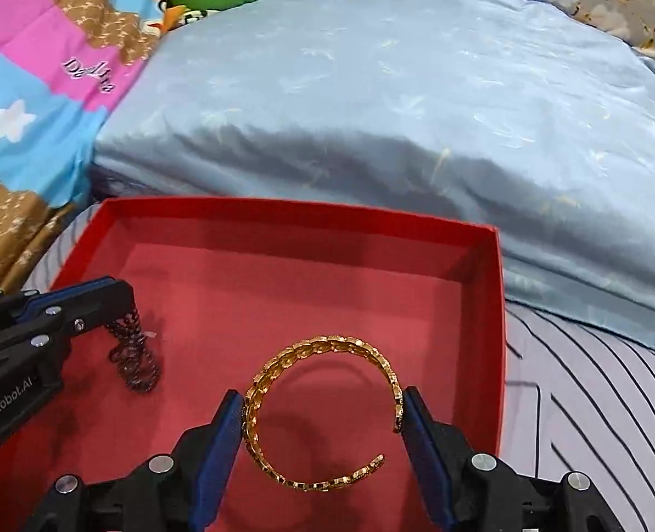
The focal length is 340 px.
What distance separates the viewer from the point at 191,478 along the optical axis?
62 mm

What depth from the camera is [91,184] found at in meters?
0.329

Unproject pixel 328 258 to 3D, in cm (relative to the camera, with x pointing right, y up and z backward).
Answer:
(0.1, 0.4, -19.4)

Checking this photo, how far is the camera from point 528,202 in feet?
0.658

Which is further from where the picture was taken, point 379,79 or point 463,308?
point 379,79

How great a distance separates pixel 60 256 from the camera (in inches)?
9.51

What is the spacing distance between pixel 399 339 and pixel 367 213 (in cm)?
6.5

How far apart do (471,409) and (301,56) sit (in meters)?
0.358

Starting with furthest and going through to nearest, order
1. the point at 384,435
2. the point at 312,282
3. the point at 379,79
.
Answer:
the point at 379,79 > the point at 312,282 > the point at 384,435

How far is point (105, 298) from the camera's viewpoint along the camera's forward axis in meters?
0.129

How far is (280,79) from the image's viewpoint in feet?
0.935

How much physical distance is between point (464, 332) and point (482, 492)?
0.373 ft

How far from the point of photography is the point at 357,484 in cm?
12.9

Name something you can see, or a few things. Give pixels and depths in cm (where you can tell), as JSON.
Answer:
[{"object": "dark beaded bracelet", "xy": [135, 353]}, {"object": "gold bangle", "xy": [315, 351]}, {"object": "red box", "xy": [485, 329], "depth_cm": 13.6}]

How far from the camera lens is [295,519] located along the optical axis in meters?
0.121

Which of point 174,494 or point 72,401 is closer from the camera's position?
point 174,494

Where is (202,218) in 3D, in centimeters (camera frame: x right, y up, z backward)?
(-7.3, 3.0, -19.0)

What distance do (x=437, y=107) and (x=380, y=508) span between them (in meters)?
0.267
